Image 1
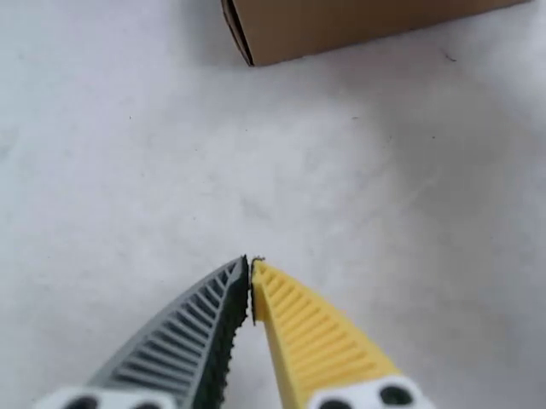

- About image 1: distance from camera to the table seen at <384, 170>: 17.4 cm.
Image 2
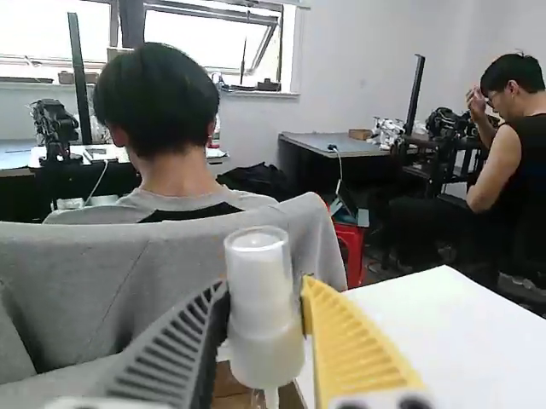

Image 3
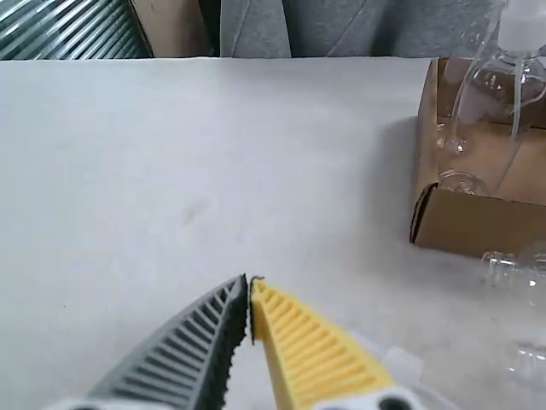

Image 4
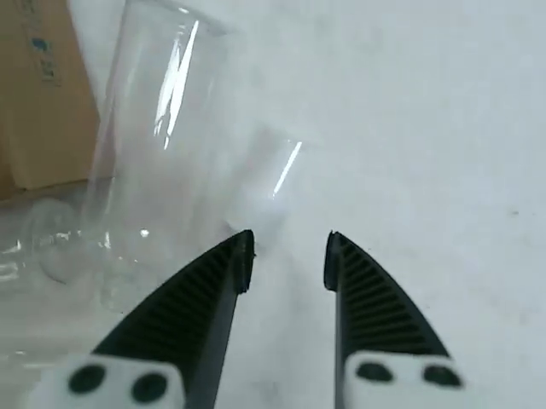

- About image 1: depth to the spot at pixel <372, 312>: 15.2 cm.
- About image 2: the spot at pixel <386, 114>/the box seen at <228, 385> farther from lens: The spot at pixel <386, 114>.
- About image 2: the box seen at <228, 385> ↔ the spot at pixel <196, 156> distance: 32.4 cm.
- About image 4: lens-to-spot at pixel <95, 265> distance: 18.5 cm.
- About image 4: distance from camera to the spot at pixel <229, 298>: 11.8 cm.
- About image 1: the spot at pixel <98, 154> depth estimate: 20.7 cm.
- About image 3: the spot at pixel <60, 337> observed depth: 20.8 cm.
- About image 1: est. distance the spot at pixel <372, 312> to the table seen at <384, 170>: 6.3 cm.
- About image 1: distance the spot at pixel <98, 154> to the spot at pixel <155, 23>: 9.4 cm.
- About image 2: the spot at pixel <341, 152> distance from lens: 211.0 cm.
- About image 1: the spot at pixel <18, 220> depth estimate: 20.0 cm.
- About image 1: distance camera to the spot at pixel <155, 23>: 24.0 cm.
